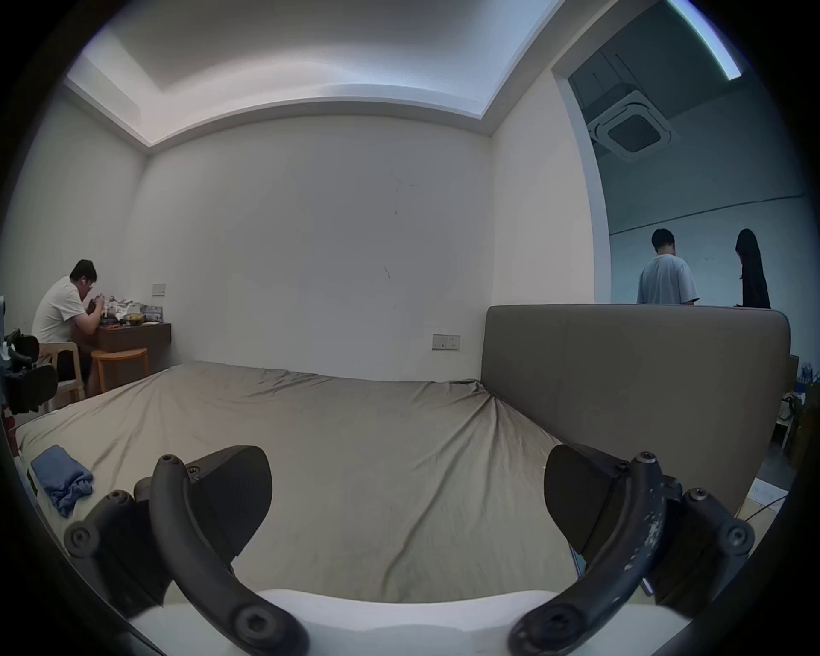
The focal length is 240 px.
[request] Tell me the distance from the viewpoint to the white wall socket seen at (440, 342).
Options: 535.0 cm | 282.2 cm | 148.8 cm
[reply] 148.8 cm
